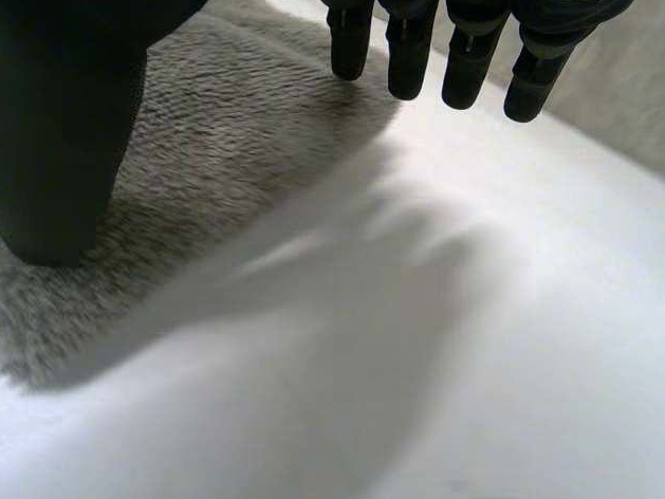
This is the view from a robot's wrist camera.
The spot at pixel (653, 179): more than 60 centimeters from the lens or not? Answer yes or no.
No
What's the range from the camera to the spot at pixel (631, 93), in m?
Roughly 0.482 meters.
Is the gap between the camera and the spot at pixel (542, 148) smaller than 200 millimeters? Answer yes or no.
No
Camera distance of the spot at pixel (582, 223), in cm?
28.2 centimeters.
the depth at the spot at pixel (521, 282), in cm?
It's 20.3 centimeters away.
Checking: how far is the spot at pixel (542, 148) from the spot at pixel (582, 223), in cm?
Looks like 14.2 centimeters.
